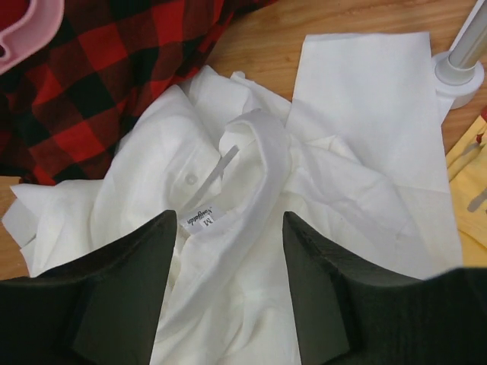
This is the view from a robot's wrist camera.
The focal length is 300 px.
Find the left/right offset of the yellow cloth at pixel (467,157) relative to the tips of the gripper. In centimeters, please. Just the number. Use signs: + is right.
23.0
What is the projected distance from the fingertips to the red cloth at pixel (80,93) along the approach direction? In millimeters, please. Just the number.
195
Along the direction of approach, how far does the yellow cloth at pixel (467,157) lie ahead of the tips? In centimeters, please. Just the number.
12.3
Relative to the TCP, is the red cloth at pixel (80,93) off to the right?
no
